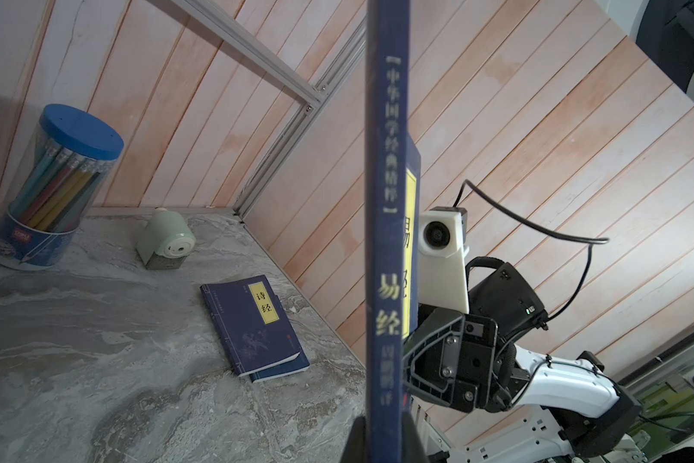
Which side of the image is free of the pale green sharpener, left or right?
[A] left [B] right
[B] right
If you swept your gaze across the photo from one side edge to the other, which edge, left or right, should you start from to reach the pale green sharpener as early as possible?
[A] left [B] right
[A] left
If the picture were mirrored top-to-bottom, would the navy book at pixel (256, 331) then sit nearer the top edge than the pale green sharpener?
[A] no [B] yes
[B] yes
